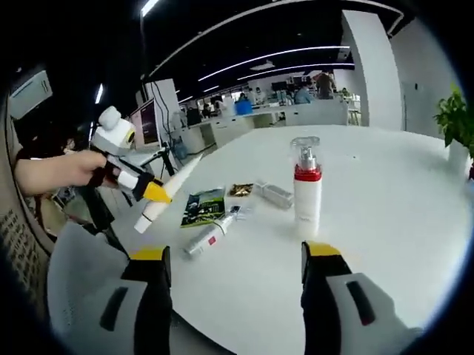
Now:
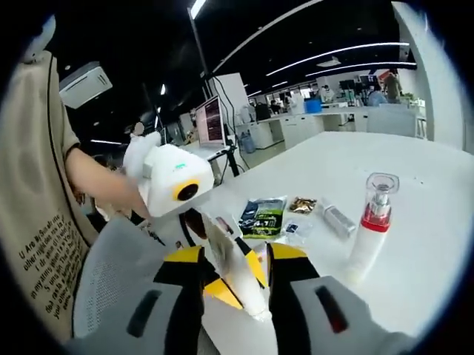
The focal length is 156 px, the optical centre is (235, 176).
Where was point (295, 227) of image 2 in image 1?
[238, 207]
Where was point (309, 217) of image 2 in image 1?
[249, 198]
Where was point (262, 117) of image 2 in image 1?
[193, 122]
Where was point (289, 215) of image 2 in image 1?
[230, 199]
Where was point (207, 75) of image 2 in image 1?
[146, 78]
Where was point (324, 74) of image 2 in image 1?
[256, 77]
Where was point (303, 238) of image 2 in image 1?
[248, 215]
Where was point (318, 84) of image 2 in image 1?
[249, 87]
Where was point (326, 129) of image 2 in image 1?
[257, 127]
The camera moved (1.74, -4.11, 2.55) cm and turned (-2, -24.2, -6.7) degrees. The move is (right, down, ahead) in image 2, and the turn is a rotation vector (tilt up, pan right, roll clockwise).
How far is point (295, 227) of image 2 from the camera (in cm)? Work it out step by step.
In image 1: (238, 207)
Lens distortion: too large to triangulate
Depth ≈ 31.5 cm
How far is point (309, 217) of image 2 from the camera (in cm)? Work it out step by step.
In image 1: (249, 198)
Lens distortion: too large to triangulate
Depth ≈ 32.5 cm
